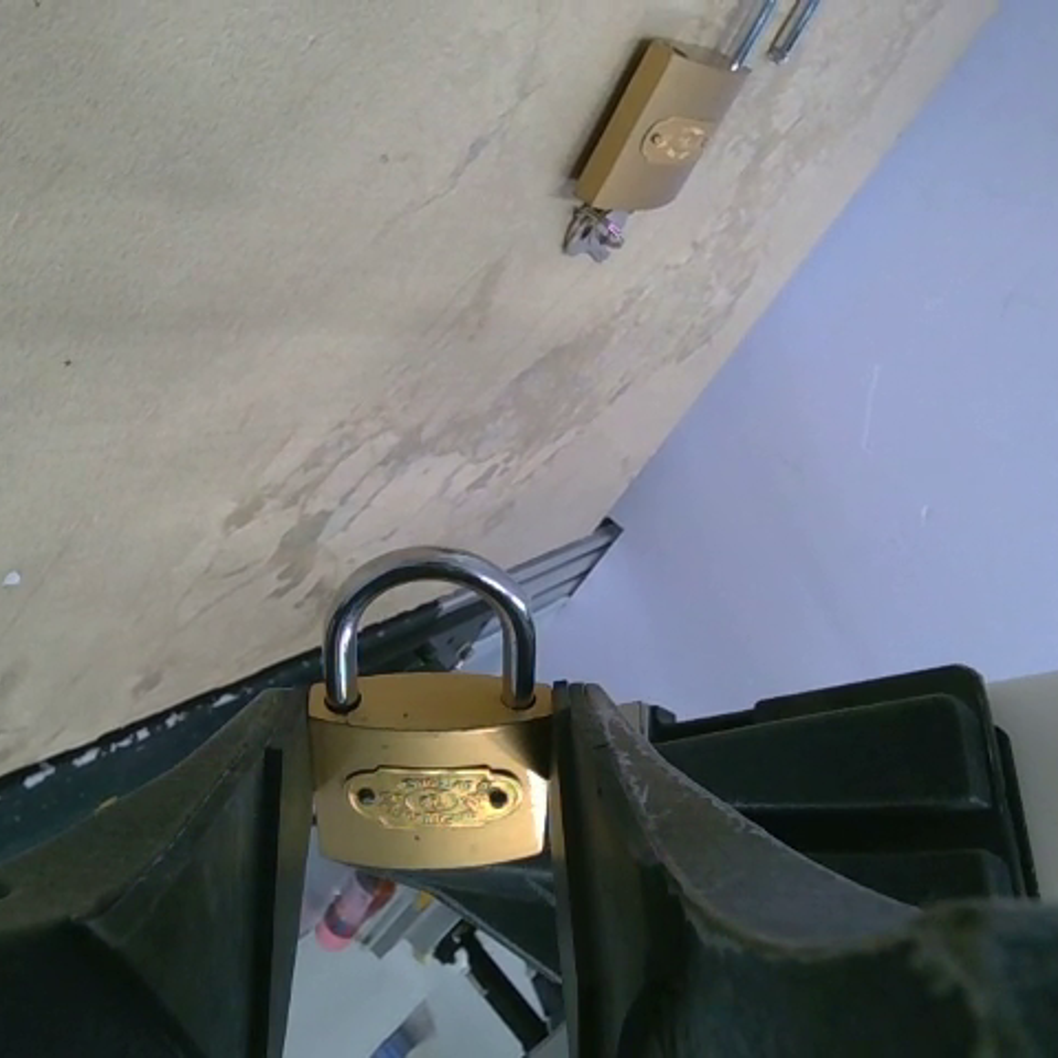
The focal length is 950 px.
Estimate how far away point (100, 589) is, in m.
0.271
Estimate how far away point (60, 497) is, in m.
0.228
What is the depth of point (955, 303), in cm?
62.1
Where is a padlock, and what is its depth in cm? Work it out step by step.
Pixel: (430, 739)
Opposite edges: (309, 709), (552, 709)
Size in the image = 552 − 309 = 243 px
Real size ≈ 3.3 cm
Distance = focal length × real size ÷ size in the image = 950 × 3.3 ÷ 243 = 12.9 cm
